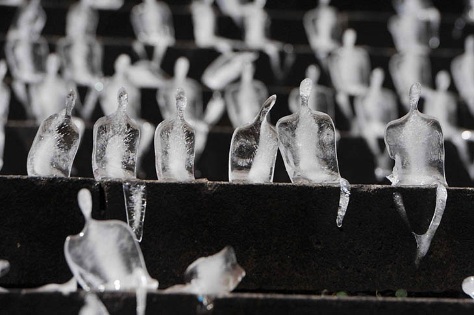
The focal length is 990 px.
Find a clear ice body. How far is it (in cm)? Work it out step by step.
Location: (115, 144)
Edges: (112, 177), (122, 88)
Size in the image = √((122 - 112)² + (177 - 88)²) = 90 px
True size ≈ 10.7 cm
Depth = focal length · true size / size in the image = 990 · 10.7 / 90 = 117.7 cm
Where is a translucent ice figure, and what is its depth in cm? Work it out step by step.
Location: (417, 161)
Edges: (411, 87), (425, 254)
Size in the image = √((425 - 411)² + (254 - 87)²) = 168 px
True size ≈ 20.2 cm
Depth = focal length · true size / size in the image = 990 · 20.2 / 168 = 119.0 cm
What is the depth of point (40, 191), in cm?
111.1
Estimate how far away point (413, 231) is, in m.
1.13
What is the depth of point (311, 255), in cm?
112.2
